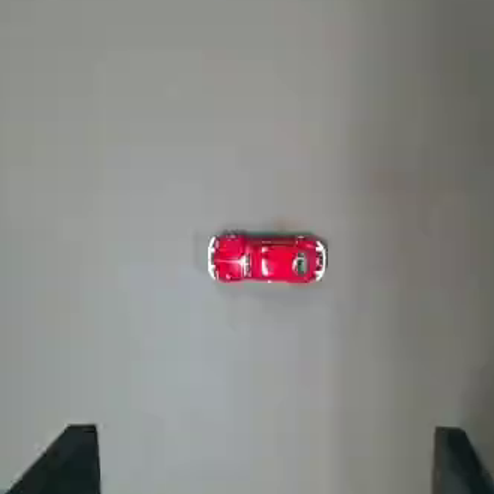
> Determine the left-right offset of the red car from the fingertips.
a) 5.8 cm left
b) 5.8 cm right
a)
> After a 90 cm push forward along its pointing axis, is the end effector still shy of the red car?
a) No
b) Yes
a)
